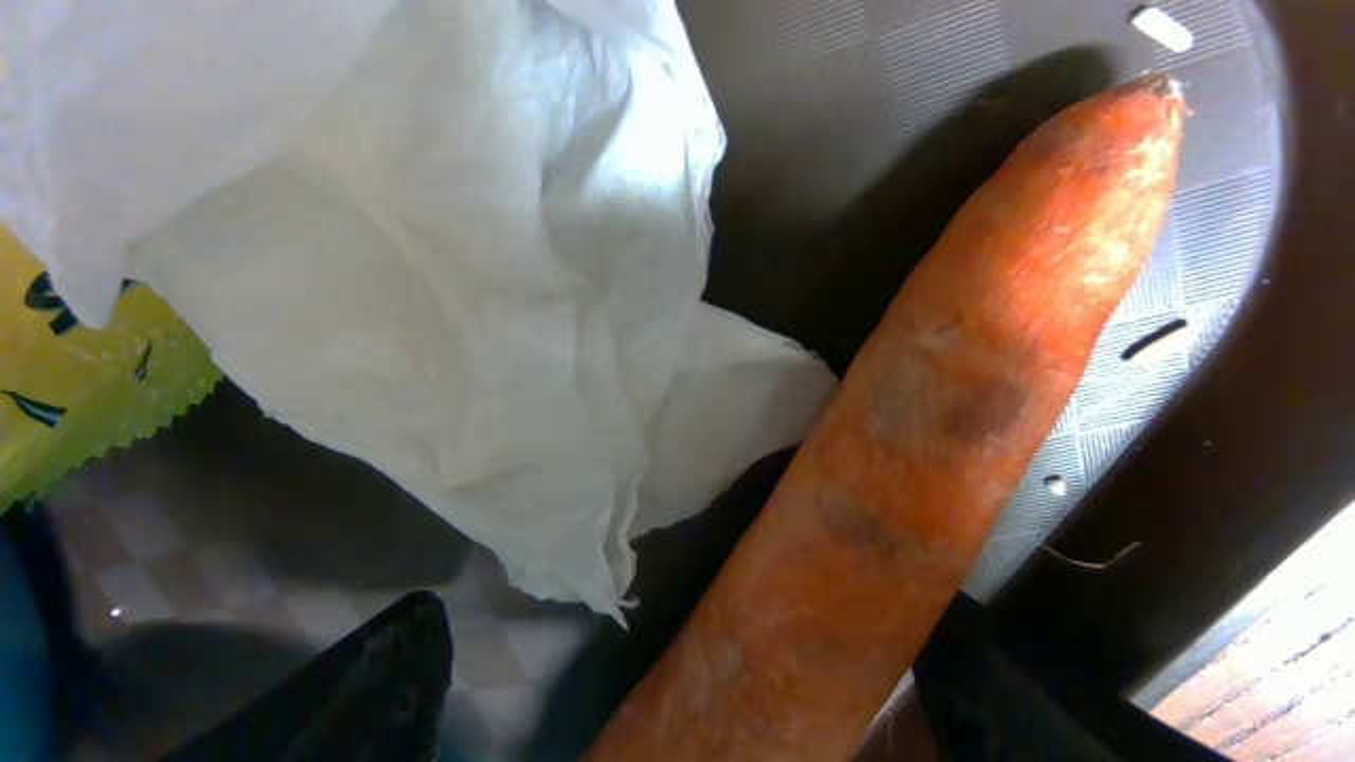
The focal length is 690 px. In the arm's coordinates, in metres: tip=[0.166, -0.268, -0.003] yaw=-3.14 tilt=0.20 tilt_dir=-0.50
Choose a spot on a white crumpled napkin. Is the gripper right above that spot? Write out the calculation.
White crumpled napkin: at (424, 233)
Where the gripper would land: (675, 625)
Gap right in the image ≈ -0.025 m
Gap up in the image ≈ 0.054 m
Image right, in the arm's axes = (cos(yaw), sin(yaw)) = (cos(-3.14), sin(-3.14)) = (-1.000, -0.002)
Image up, in the arm's axes = (-sin(yaw), cos(yaw)) = (0.002, -1.000)
Move = gap right × image right + gap up × image up = -0.025 × (-1.000, -0.002) + 0.054 × (0.002, -1.000) = (0.025, -0.054) m
Goal = tip + move = (0.166, -0.268) + (0.025, -0.054) = (0.191, -0.322) m
Length of the move = √(0.025² + (-0.054)²) = 0.060 m
Lined up (within 0.02 m)? 0.060 ≥ 0.02, so no
